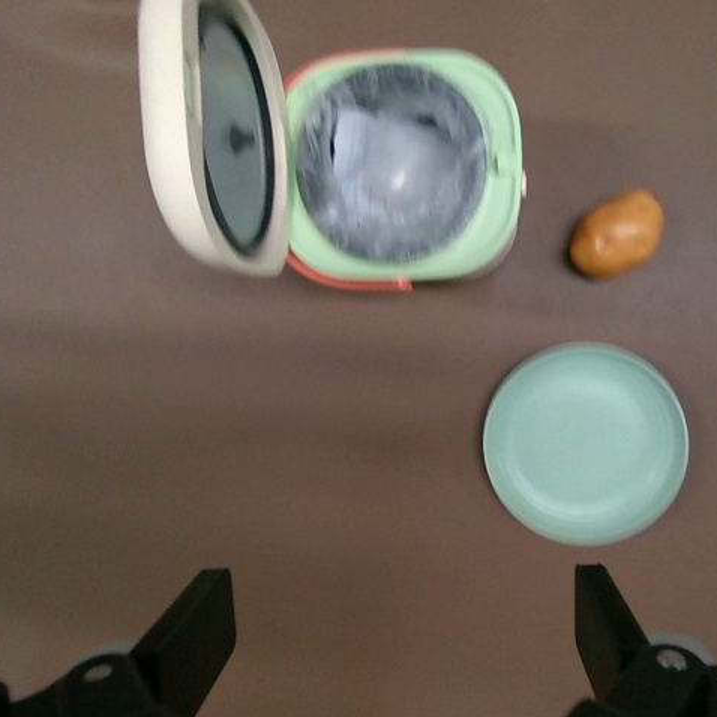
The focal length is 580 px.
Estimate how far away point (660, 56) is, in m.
0.552
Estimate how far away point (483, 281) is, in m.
0.587
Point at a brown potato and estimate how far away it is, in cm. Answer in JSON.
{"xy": [621, 231], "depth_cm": 51.2}
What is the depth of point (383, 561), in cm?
61.9
